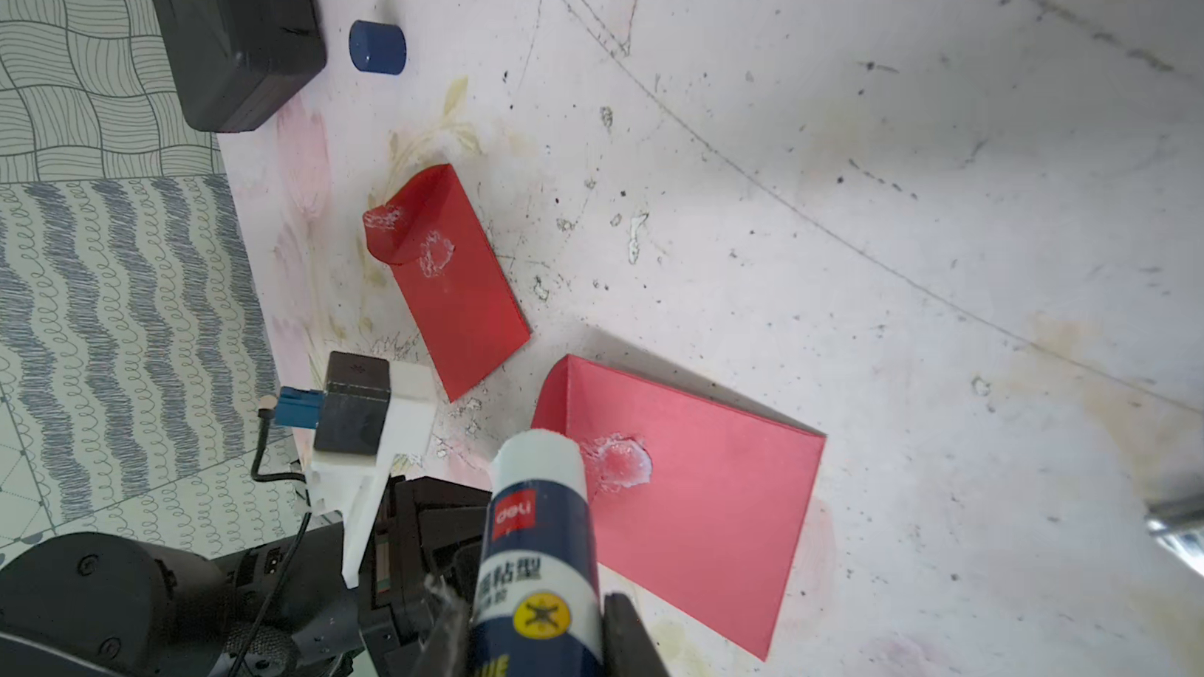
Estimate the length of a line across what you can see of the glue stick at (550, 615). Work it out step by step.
Actual size ≈ 2.2 cm
Endpoints: (474, 611), (600, 619)
Size in pixels = sqrt((600 - 474)^2 + (619 - 611)^2) = 126 px
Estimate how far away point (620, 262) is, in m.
0.23
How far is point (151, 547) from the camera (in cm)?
18.2
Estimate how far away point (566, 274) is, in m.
0.25
